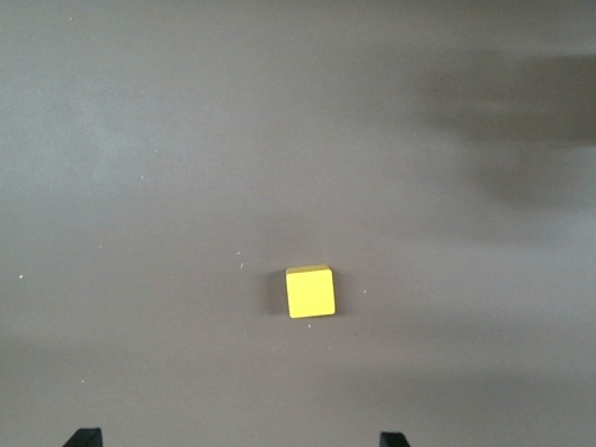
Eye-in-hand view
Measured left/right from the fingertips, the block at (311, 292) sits 0.052 m to the right.
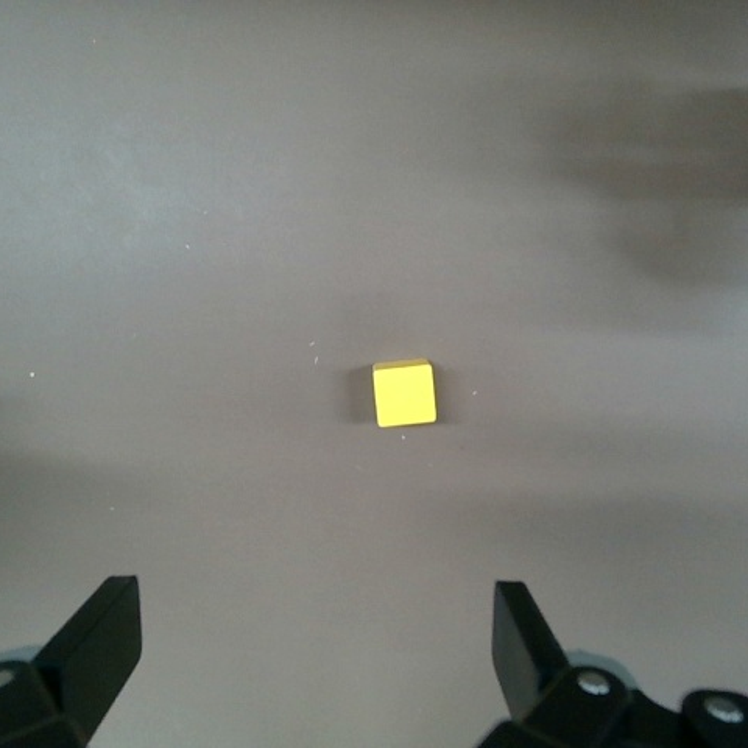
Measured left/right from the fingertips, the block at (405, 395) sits 0.051 m to the right.
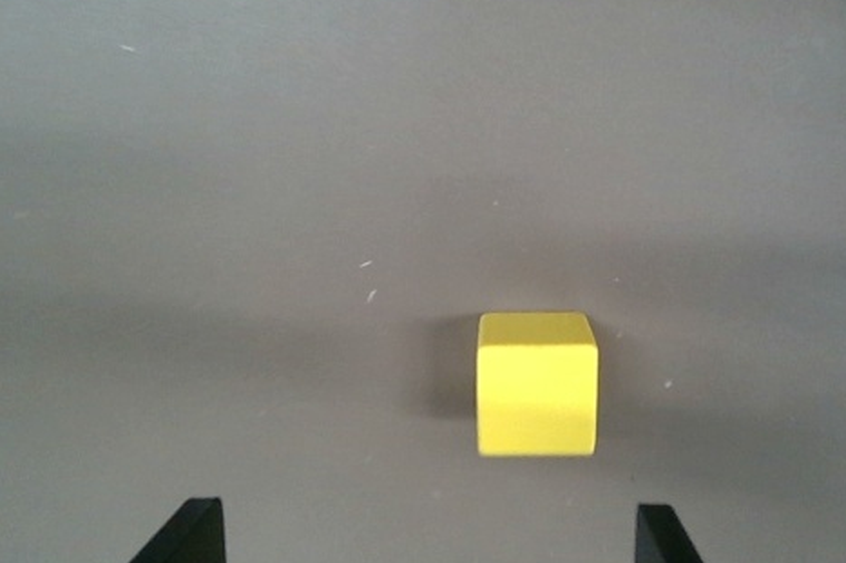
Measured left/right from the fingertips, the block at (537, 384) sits 0.034 m to the right.
